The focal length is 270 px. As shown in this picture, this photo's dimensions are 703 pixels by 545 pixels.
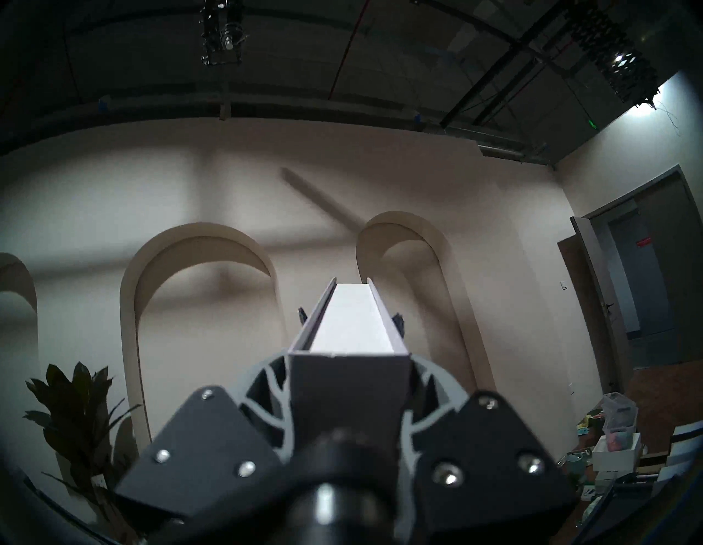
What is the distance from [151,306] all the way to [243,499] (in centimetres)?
170.3

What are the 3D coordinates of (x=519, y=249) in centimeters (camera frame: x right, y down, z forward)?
(150.5, -22.0, 222.9)

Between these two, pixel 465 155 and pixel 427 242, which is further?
pixel 465 155

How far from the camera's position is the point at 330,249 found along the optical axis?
162.3 cm

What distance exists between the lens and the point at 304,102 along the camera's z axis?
1.900 m

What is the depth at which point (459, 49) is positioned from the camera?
3287mm

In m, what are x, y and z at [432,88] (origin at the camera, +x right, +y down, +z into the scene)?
(1.330, -2.909, 3.853)

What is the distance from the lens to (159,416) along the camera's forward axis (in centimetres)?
122.1

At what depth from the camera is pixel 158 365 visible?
129.9 cm

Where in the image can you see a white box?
(352,328)

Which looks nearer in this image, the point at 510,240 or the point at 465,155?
the point at 510,240

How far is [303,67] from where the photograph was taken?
3143 millimetres

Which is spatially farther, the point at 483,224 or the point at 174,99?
the point at 483,224

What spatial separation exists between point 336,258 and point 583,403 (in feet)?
9.458

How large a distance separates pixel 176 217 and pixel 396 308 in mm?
1472

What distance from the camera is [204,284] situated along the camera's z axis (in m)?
1.504

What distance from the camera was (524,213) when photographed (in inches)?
108.55

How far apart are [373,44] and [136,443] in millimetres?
4451
